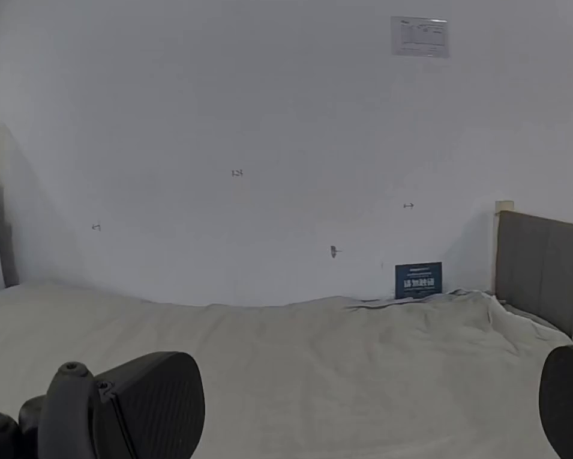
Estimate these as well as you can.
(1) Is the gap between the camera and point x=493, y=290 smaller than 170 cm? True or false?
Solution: true
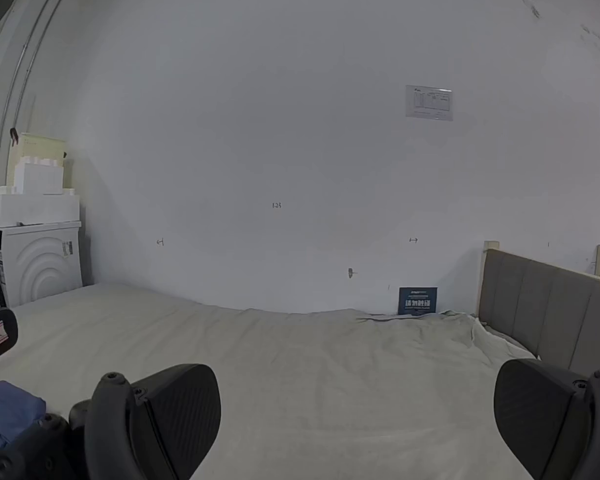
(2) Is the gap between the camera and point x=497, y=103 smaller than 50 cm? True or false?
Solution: false
